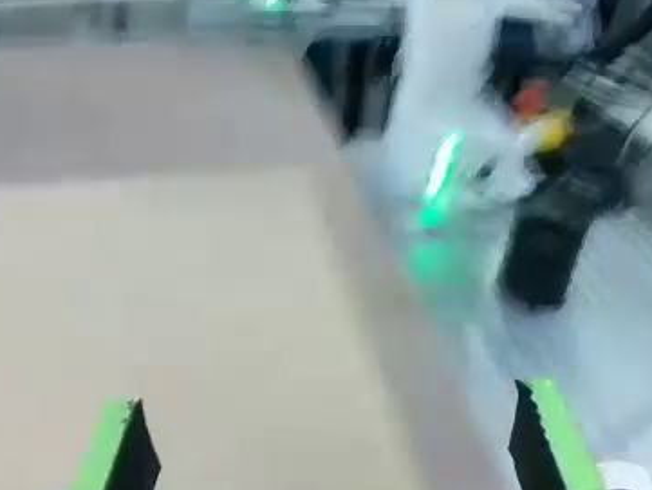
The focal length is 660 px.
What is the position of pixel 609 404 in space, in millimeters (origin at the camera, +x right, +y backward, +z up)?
(258, -548, -146)

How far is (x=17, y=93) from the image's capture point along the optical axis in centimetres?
65.5

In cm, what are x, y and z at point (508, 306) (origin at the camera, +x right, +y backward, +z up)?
(18.9, -65.9, -6.4)

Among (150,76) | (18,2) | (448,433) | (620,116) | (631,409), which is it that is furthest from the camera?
(18,2)

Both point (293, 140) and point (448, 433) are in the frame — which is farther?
point (293, 140)

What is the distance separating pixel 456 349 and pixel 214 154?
284mm

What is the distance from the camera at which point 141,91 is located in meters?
0.680

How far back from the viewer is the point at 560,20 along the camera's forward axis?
79.94 inches

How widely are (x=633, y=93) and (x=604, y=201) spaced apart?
0.278 meters

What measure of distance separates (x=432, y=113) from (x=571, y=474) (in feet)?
2.299

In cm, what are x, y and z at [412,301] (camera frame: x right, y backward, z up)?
(5.5, -41.5, -3.6)

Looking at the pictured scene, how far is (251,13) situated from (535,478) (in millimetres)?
1779

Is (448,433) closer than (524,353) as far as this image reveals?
Yes

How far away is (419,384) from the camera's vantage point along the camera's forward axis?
0.352 meters

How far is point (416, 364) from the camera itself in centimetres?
36.4

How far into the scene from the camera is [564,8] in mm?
2037

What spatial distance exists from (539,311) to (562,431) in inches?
22.53

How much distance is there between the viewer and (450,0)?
2.289 feet

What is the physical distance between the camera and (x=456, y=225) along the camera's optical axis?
773 millimetres

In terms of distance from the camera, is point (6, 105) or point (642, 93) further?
point (642, 93)

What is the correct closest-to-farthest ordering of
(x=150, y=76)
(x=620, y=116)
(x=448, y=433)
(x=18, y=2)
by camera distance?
(x=448, y=433)
(x=150, y=76)
(x=620, y=116)
(x=18, y=2)

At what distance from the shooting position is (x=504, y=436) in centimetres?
50.9

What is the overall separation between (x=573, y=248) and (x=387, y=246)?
0.887 feet
